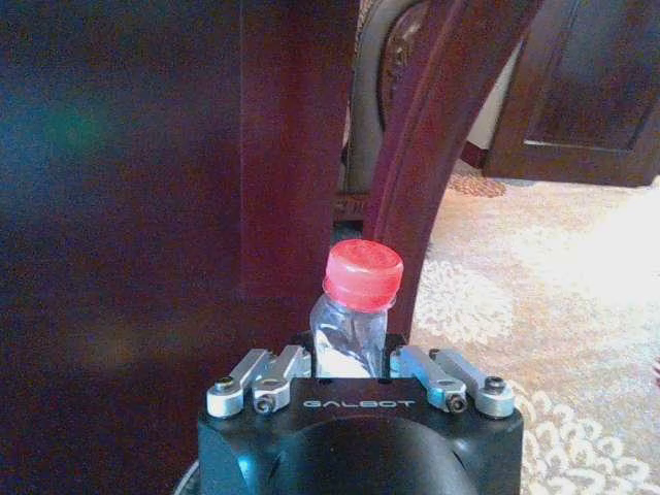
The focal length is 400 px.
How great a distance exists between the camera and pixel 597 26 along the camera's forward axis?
1.546 meters

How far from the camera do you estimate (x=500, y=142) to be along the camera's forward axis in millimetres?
1767

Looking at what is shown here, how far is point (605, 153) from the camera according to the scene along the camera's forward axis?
6.003ft

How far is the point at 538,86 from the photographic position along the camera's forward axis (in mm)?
1666
